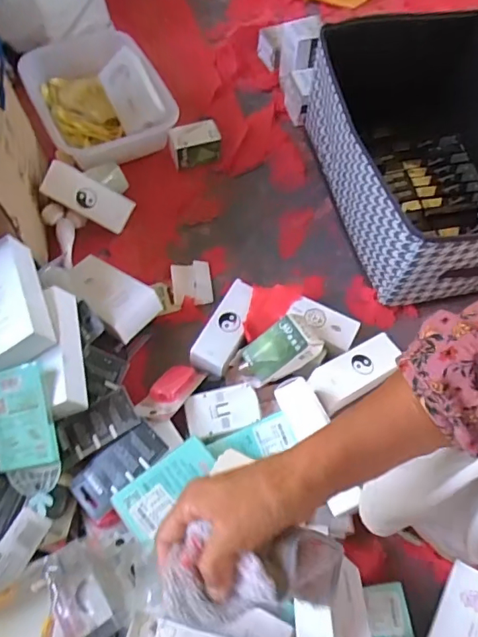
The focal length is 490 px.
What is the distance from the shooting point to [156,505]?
0.50 metres

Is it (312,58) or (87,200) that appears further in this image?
(312,58)

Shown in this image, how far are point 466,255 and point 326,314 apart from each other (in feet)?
0.63

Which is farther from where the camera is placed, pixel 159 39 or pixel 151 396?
pixel 159 39

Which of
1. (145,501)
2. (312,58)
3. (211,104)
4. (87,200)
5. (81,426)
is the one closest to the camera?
(145,501)

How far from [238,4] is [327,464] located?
1.07m

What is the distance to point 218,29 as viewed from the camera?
40.14 inches

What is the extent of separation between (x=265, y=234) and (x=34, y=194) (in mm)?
361

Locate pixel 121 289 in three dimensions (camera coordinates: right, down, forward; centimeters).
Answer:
(-15.9, -3.9, 66.4)

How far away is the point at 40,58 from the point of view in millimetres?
876

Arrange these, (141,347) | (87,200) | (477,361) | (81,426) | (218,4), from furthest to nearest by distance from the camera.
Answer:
(218,4) → (87,200) → (141,347) → (81,426) → (477,361)

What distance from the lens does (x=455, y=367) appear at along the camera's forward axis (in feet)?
1.05

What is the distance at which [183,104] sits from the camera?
3.129 ft

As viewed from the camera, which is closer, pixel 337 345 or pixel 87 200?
pixel 337 345

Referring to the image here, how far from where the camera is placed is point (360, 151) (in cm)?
64.9

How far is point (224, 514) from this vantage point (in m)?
0.31

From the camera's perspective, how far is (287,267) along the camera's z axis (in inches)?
30.34

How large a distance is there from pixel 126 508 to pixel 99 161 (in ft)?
1.85

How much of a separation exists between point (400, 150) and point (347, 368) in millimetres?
450

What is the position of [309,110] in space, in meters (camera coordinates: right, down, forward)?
(0.122, -0.359, 0.846)

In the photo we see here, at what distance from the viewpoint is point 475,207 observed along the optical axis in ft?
2.63

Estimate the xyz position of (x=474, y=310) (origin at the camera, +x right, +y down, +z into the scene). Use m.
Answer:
(0.175, -0.006, 0.364)

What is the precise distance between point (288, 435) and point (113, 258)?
15.48 inches
